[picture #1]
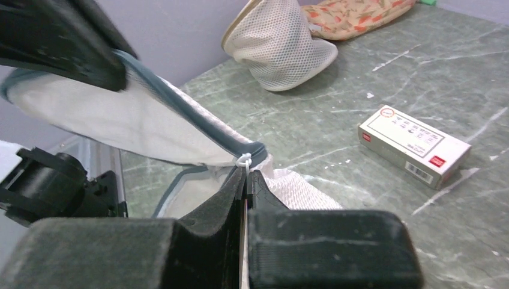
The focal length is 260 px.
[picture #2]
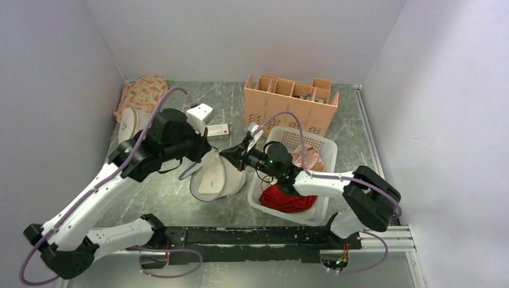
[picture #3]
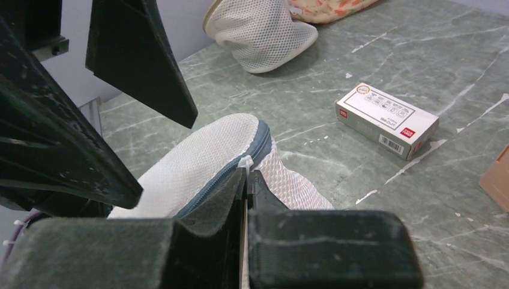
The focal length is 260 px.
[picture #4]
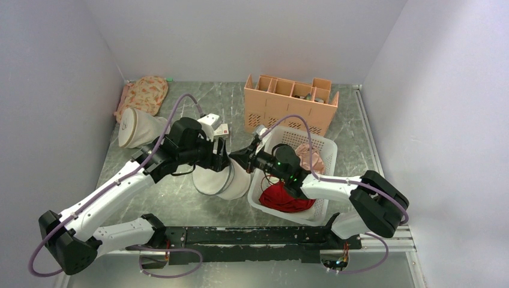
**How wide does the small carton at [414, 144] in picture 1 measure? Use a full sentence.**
The real-world width of the small carton at [414, 144] in picture 1 is close to 6.2 centimetres.

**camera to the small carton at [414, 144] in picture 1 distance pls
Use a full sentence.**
The image puts the small carton at [414, 144] in picture 1 at a depth of 30.8 centimetres.

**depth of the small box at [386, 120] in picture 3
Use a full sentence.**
The depth of the small box at [386, 120] in picture 3 is 32.2 centimetres.

